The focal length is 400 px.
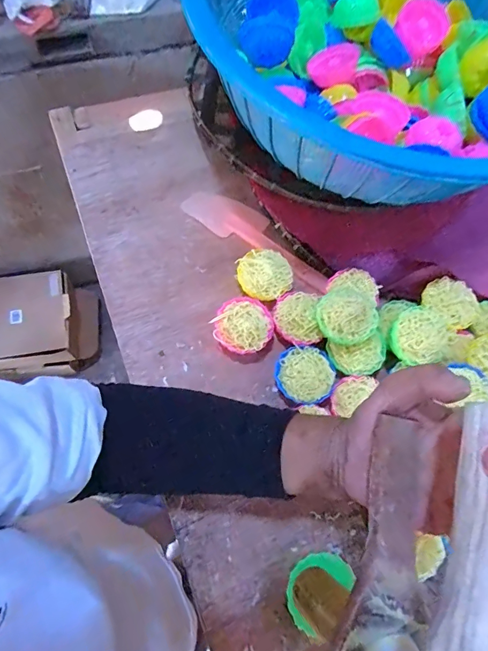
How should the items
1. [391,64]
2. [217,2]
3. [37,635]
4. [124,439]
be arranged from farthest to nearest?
[391,64] > [217,2] > [124,439] > [37,635]

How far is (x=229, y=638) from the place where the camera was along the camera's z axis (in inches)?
13.48

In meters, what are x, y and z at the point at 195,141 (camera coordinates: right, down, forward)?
(-0.063, -0.239, 0.517)

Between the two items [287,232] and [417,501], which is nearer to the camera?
[417,501]

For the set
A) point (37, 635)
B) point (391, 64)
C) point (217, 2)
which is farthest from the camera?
point (391, 64)

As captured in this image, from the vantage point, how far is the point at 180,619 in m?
0.445

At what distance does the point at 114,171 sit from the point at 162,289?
0.177 metres

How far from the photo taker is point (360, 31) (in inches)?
19.65

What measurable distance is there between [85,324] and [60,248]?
0.812ft

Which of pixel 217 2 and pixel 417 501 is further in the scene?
pixel 217 2

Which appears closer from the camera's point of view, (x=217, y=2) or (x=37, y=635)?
(x=37, y=635)

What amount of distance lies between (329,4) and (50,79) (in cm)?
56.3

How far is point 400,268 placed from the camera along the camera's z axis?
46.3cm

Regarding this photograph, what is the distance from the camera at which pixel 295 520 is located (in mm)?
382

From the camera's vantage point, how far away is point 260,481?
0.997 feet

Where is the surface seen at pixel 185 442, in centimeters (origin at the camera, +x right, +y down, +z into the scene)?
(-4.7, 9.5, 32.4)

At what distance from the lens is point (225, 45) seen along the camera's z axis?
15.76 inches

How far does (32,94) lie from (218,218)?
0.578m

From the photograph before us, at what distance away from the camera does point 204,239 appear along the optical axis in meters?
0.483

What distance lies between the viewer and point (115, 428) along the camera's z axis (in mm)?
325

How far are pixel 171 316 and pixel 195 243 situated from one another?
0.099 metres

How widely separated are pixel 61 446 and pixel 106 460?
7.2 centimetres

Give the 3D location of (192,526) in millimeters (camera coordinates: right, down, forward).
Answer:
(-48, 187, 371)
